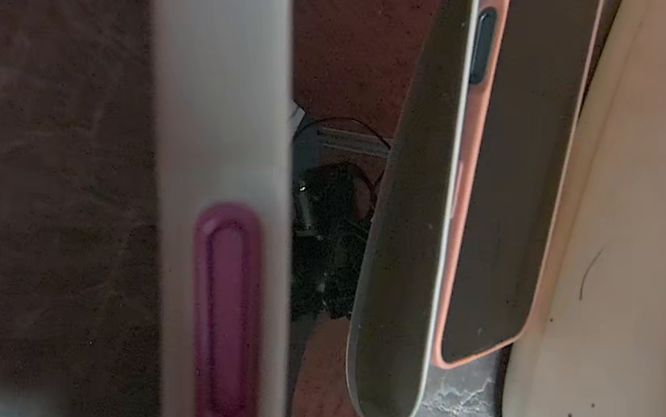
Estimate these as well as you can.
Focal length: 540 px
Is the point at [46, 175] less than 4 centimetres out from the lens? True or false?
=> false
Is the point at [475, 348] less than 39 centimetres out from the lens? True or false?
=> true
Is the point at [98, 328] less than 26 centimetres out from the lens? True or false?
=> true
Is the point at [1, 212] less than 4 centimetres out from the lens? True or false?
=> false
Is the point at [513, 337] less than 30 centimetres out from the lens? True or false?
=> true
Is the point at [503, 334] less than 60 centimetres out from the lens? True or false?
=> true
